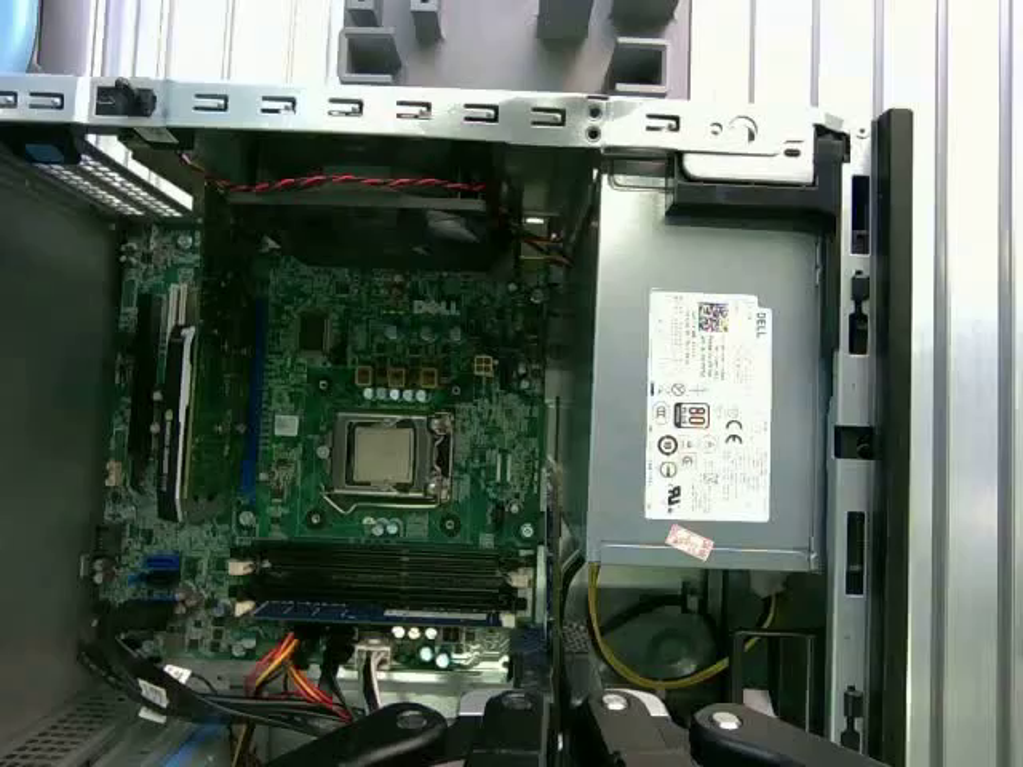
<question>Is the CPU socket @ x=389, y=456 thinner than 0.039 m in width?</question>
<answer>no</answer>
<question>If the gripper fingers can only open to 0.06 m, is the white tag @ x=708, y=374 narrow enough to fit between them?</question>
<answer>yes</answer>
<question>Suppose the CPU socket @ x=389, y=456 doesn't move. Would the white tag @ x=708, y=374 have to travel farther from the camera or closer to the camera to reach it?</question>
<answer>farther</answer>
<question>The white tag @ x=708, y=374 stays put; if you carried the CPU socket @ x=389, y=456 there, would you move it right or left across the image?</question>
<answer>right</answer>
